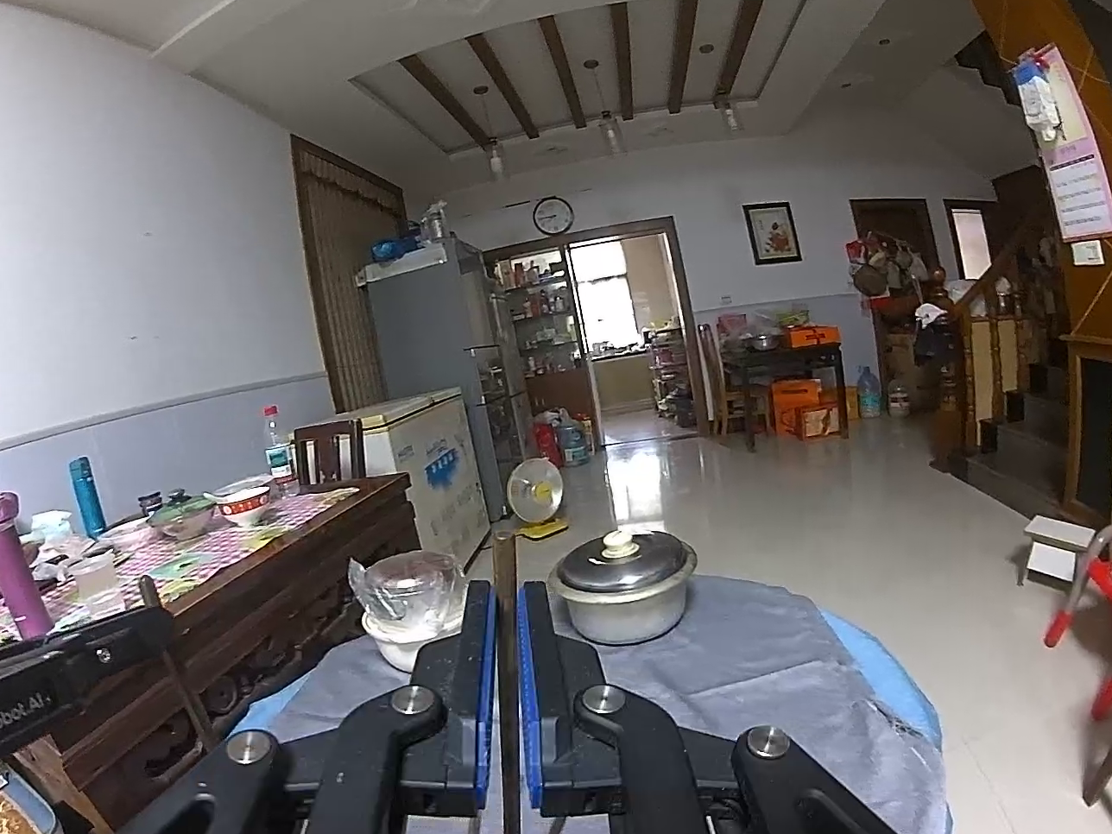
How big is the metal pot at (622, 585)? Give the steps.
Real span ≈ 19.9 cm
Edge pixels: (569, 612), (696, 558)
Span in the image = √((696 − 569)² + (612 − 558)²) = 138 px
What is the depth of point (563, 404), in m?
4.950
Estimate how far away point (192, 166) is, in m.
1.787
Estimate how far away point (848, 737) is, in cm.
40.6
